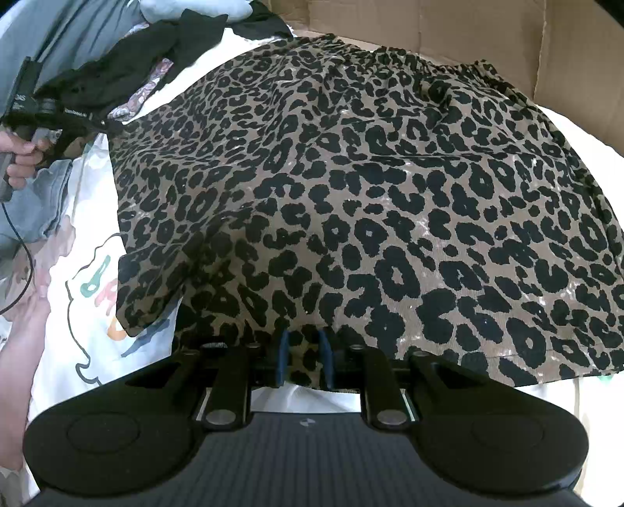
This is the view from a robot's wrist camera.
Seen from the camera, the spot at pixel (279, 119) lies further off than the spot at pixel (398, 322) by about 3.8 inches.
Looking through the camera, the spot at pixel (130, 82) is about 14.2 inches away.
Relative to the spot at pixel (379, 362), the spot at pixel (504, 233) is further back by 3.3 inches.
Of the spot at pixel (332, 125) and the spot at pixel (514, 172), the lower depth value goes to the spot at pixel (514, 172).
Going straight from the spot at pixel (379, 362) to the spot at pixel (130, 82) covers 22.4 inches.
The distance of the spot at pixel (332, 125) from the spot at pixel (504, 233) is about 6.7 inches.
